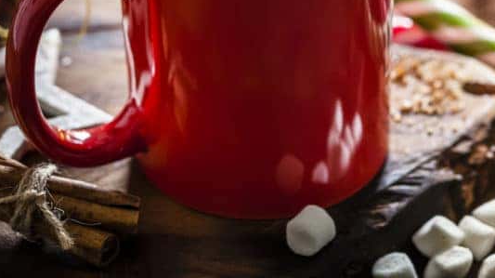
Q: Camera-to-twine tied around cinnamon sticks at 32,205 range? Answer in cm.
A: 45.8cm.
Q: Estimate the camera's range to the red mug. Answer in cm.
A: 43.7cm.
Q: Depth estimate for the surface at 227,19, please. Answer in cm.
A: 43.1cm.
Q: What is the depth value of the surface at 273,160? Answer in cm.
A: 45.6cm.
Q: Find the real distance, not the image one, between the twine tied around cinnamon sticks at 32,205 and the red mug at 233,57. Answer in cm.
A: 7.3cm.
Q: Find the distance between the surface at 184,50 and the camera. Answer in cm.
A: 44.0cm.
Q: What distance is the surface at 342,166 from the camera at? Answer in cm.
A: 47.1cm.
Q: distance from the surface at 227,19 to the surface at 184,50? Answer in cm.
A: 1.7cm.
